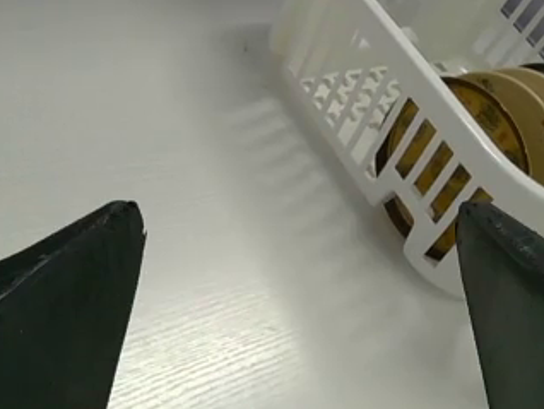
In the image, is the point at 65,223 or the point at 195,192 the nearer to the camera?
the point at 65,223

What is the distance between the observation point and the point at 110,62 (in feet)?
1.90

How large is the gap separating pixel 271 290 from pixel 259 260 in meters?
0.03

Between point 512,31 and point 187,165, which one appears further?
point 512,31

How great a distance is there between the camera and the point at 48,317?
0.346 feet

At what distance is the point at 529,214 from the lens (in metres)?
0.43

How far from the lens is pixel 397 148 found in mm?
517

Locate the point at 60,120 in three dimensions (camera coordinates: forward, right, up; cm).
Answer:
(52.3, -16.2, 6.5)

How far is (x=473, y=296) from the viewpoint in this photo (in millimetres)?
137

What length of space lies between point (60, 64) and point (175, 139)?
0.12 m

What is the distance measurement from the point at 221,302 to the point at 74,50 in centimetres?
25.8

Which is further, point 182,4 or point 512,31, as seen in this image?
point 512,31

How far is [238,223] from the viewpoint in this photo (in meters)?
0.52

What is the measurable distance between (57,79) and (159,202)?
0.14 meters

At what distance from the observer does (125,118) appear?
546mm

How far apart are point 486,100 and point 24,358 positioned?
18.01 inches

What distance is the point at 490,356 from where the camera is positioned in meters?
0.12

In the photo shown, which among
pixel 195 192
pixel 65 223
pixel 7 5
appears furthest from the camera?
pixel 7 5

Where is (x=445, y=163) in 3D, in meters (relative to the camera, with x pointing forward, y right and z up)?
(0.490, 0.129, 0.031)

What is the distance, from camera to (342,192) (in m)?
0.58

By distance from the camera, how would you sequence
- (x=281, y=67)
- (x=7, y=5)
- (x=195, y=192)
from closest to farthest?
1. (x=195, y=192)
2. (x=7, y=5)
3. (x=281, y=67)

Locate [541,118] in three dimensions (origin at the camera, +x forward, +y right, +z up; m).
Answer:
(0.488, 0.204, 0.064)

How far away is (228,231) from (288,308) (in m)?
0.07
